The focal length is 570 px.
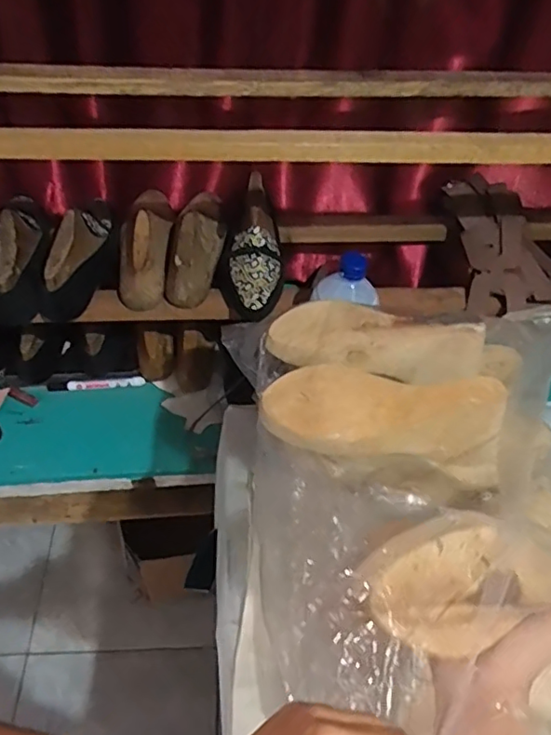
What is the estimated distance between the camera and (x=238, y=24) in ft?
2.531

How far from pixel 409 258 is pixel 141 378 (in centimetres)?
49.6

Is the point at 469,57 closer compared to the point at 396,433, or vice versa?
the point at 396,433

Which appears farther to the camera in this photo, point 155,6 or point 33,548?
point 33,548

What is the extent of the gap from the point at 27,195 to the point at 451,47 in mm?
648

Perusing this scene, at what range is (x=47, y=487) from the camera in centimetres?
83.1

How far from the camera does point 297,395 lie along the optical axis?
19.07 inches

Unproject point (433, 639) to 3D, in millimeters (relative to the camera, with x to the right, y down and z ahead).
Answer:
(89, 153, 324)

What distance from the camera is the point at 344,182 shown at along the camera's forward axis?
963 mm

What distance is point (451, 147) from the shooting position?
2.015 ft

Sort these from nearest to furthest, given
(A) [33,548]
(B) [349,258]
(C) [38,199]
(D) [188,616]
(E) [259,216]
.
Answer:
(B) [349,258]
(E) [259,216]
(C) [38,199]
(D) [188,616]
(A) [33,548]

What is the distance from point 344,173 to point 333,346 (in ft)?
1.739

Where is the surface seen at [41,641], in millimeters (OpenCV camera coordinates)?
(-506, 592, 1242)

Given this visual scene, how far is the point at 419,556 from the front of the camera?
1.068 feet

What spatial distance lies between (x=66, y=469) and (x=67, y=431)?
2.70 inches

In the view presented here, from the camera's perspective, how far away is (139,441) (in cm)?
85.2

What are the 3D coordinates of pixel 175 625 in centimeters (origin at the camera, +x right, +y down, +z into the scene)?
(-21.6, 55.7, 124.0)

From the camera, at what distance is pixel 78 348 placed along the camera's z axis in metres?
0.963

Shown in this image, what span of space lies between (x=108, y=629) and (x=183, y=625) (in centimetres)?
16.8

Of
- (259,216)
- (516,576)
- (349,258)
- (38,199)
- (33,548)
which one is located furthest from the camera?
(33,548)

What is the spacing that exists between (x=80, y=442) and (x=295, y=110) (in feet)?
1.925

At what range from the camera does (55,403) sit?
894 mm

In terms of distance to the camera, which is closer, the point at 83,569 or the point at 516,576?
the point at 516,576
